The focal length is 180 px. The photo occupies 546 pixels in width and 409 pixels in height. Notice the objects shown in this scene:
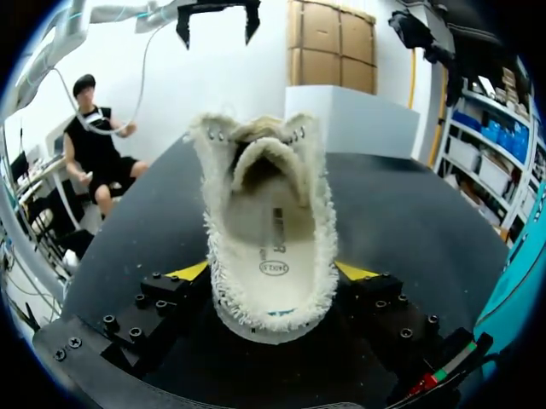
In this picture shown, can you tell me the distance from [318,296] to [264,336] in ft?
0.112

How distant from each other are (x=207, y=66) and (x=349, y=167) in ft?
4.779

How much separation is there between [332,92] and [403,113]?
0.208 meters

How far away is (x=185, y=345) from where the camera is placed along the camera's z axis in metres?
0.074

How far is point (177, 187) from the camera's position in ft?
0.743

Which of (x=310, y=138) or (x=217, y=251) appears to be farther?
(x=310, y=138)

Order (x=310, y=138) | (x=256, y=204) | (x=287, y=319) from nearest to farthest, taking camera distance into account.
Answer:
1. (x=287, y=319)
2. (x=310, y=138)
3. (x=256, y=204)

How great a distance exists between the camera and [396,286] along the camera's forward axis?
0.064 m

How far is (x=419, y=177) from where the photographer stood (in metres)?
0.293

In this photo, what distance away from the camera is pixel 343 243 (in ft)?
0.501

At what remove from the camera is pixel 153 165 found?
302mm

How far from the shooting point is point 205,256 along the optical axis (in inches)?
5.35

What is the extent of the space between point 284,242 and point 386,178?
25.6 cm

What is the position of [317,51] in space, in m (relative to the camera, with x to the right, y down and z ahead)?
(0.351, -1.180, 1.015)

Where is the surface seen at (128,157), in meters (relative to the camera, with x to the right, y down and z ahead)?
(-1.126, -0.353, 1.047)

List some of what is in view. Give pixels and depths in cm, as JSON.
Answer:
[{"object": "insole", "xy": [273, 255], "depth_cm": 11.1}, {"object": "shoe", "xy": [264, 213], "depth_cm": 13.6}]

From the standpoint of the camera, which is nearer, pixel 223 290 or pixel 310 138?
pixel 223 290

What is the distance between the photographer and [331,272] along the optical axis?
8.6 cm
